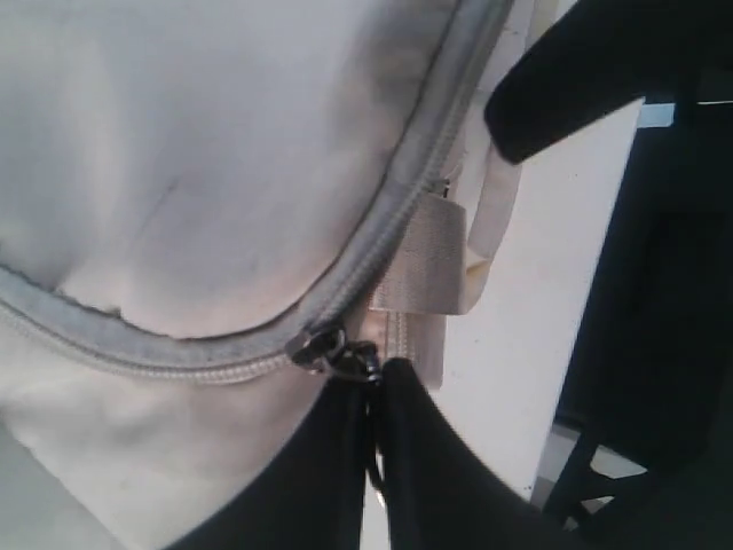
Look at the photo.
> The spot at [237, 525] is less than 1.5 inches from camera, true?
No.
> Okay, how far behind the spot at [527, 316] does the spot at [699, 150] sit, in inches? A rough figure will do.
Approximately 8 inches.
> Is the spot at [263, 528] set back farther from the camera than the spot at [609, 147]?
No.
> As seen in the photo, which lies farther from the camera: the spot at [514, 264] or the spot at [411, 384]?
The spot at [514, 264].
